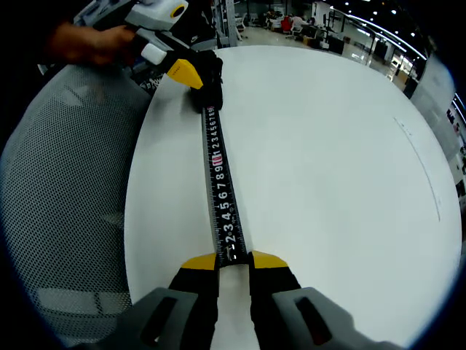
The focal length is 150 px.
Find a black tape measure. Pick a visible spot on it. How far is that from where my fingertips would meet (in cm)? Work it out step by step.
Where the fingertips would meet: pixel (240, 250), depth ~ 12.5 cm
Black tape measure: pixel (227, 232), depth ~ 12.0 cm
Ahead = object depth - fingertip depth = 12.0 - 12.5 = -0.5 cm
Right of the fingertips ~ -1.1 cm
Down from the fingertips ~ -1.9 cm
Distance = sqrt(ahead**2 + right**2 + down**2) = sqrt((-0.5)**2 + (-1.1)**2 + (-1.9)**2) = 2.3 cm
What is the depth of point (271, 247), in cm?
12.6
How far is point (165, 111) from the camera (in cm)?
23.0
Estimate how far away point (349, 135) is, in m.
0.18
